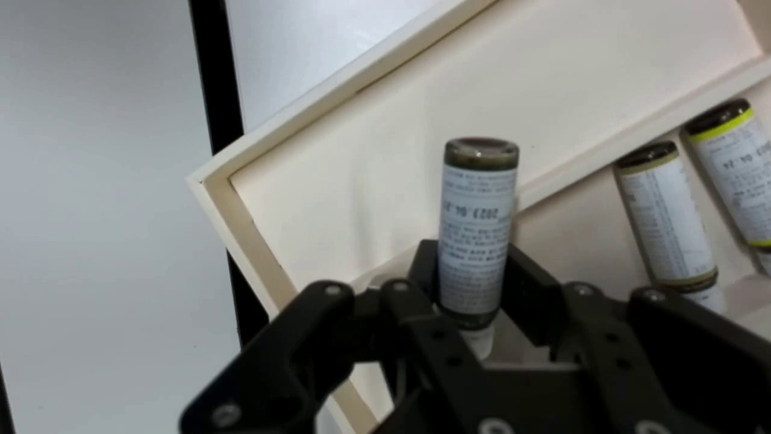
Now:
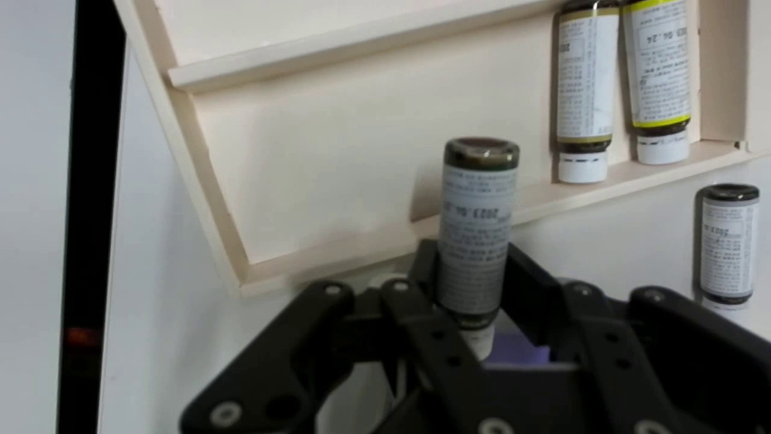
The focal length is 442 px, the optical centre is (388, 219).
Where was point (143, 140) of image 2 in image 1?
hidden
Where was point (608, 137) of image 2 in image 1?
[712, 272]
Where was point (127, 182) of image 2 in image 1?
hidden
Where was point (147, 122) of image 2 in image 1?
hidden
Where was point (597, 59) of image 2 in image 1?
[669, 205]
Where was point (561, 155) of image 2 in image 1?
hidden
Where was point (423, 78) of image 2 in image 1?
hidden
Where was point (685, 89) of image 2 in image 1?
out of view
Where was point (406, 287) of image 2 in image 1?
on the gripper
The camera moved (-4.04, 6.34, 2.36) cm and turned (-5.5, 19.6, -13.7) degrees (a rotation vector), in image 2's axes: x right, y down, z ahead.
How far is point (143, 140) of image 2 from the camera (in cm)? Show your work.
Match in image 1: hidden, so can't triangulate
Depth by eye ≈ 19.0 cm
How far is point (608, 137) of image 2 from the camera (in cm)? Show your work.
Match in image 1: (712, 272)
Lens distortion: small
Corrected for the turn = (712, 272) rotated by (5.5, -19.6, 13.7) degrees = (506, 271)
Parallax in y = 271 − 137 = 134 px
Pixels from centre = 271 − 219 = 52 px
Depth = (focal length × move down − pixels from centre × move ahead) ÷ parallax = (442 × 6.34 − 52 × 2.36) ÷ 134 = (2802.28 − 122.72) ÷ 134 = 2679.56 ÷ 134 = 20.0 cm
